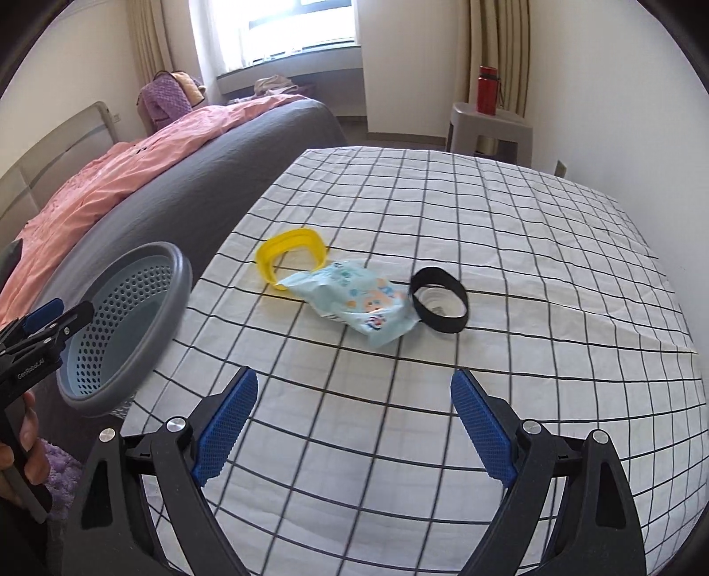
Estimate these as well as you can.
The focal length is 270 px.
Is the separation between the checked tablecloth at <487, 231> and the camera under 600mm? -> Yep.
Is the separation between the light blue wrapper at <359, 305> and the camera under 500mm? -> Yep.
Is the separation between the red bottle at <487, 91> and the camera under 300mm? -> Nope.
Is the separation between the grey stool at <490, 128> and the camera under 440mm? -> Nope.
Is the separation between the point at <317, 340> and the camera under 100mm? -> Nope.
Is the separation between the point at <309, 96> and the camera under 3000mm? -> Yep.
